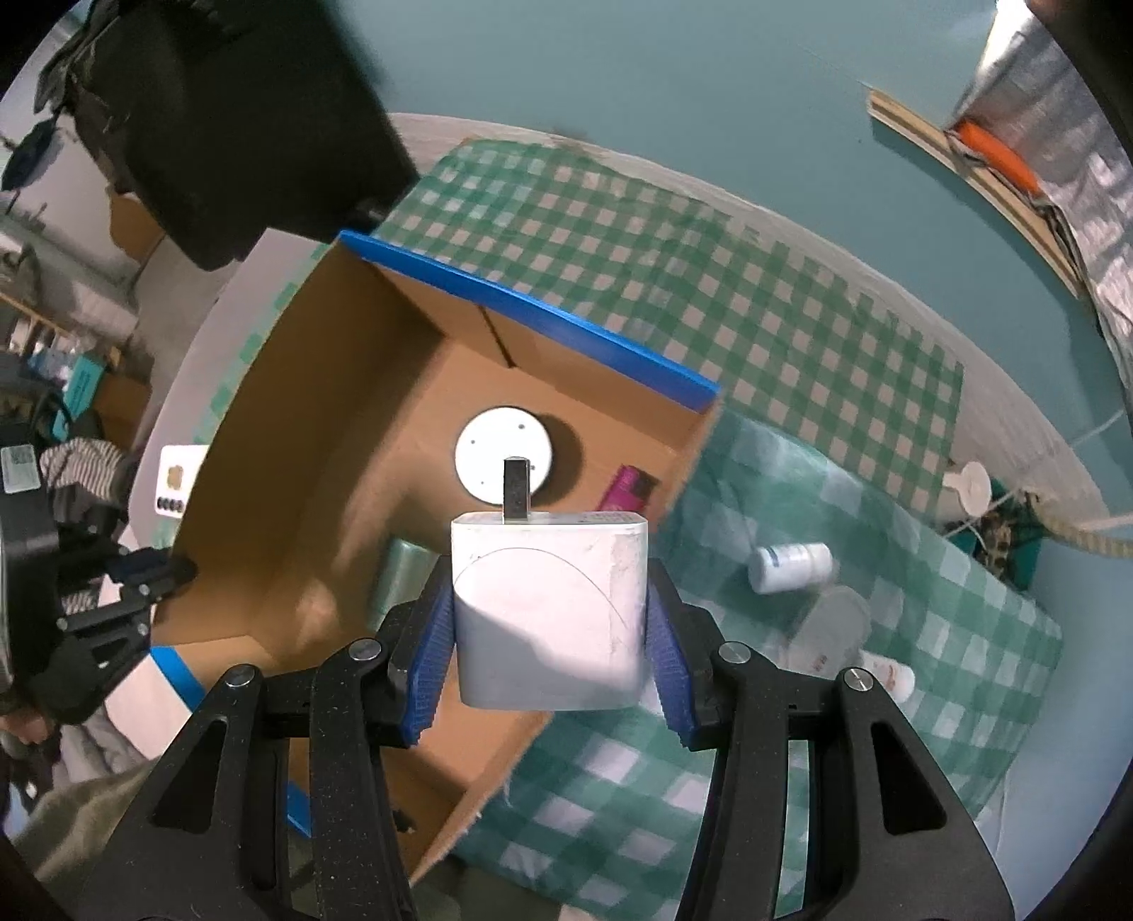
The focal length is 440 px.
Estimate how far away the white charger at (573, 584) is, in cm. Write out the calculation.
True size: about 4.9 cm
Edges: (453, 584), (646, 584)
Size in the image = 646 - 453 = 193 px
Depth = focal length * true size / size in the image = 440 * 4.9 / 193 = 11.2 cm
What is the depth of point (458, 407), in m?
0.293
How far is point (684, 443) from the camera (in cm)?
23.8
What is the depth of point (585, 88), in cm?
54.1
